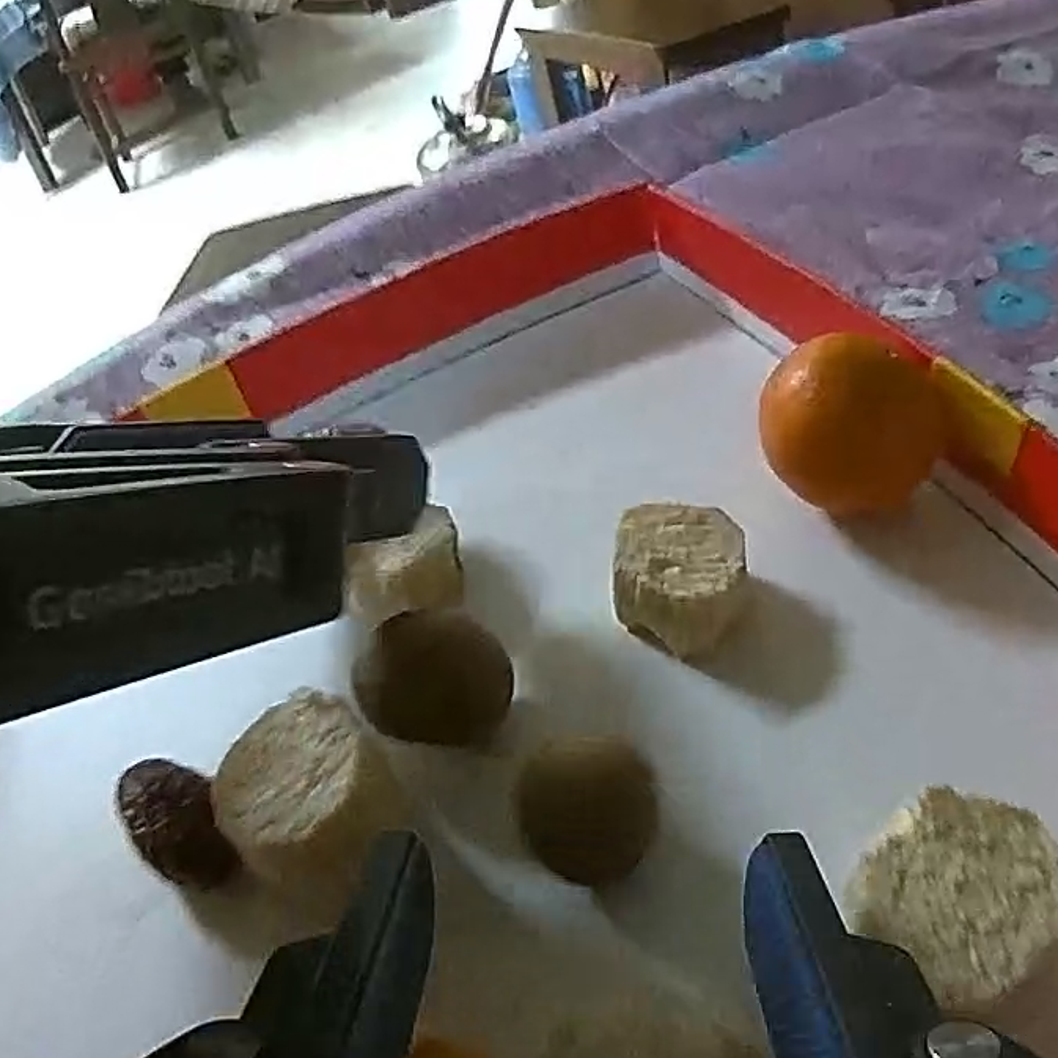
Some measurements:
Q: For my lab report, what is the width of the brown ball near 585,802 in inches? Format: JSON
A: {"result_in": 0.8}
